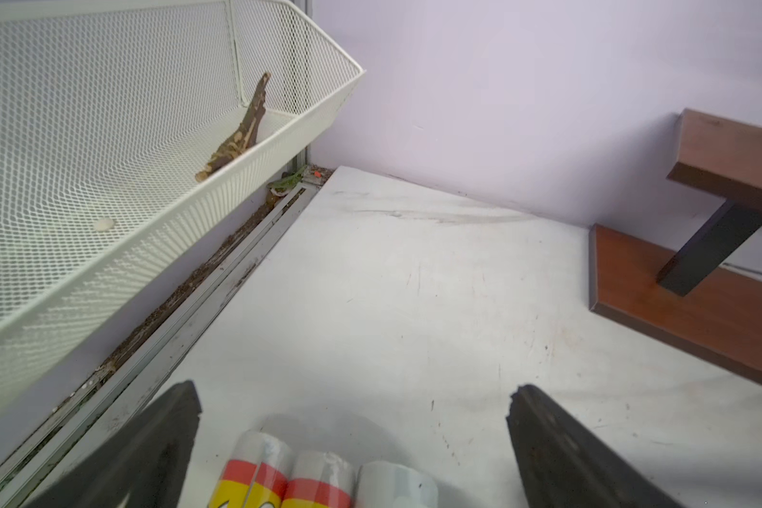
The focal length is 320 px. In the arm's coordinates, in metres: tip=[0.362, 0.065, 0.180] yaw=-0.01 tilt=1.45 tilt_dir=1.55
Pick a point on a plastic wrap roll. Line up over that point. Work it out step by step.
Plastic wrap roll: at (251, 484)
Going straight down, the gripper lands: below the image
Gap right in the image ≈ -0.048 m
Gap up in the image ≈ 0.024 m
Image right, in the arm's axes = (cos(yaw), sin(yaw)) = (cos(-0.01), sin(-0.01)) = (1.000, -0.010)
Image up, in the arm's axes = (-sin(yaw), cos(yaw)) = (0.010, 1.000)
Move = gap right * image right + gap up * image up = -0.048 * (1.000, -0.010) + 0.024 * (0.010, 1.000) = (-0.048, 0.024) m
Goal = tip + move = (0.362, 0.065) + (-0.048, 0.024) = (0.314, 0.089) m
Length of the move = sqrt((-0.048)^2 + 0.024^2) = 0.054 m
Lined up to begin with (within 0.02 m)? 0.054 >= 0.02, so no
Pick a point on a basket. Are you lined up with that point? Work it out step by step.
Basket: at (98, 66)
Going straight down, the gripper lands: below the image
Gap right in the image ≈ -0.172 m
Gap up in the image ≈ 0.172 m
Image right, in the arm's axes = (cos(yaw), sin(yaw)) = (cos(-0.01), sin(-0.01)) = (1.000, -0.010)
Image up, in the arm's axes = (-sin(yaw), cos(yaw)) = (0.010, 1.000)
Move = gap right * image right + gap up * image up = -0.172 * (1.000, -0.010) + 0.172 * (0.010, 1.000) = (-0.170, 0.174) m
Goal = tip + move = (0.362, 0.065) + (-0.170, 0.174) = (0.192, 0.239) m
Length of the move = sqrt((-0.170)^2 + 0.174^2) = 0.243 m
Lined up (within 0.02 m)? 0.243 >= 0.02, so no
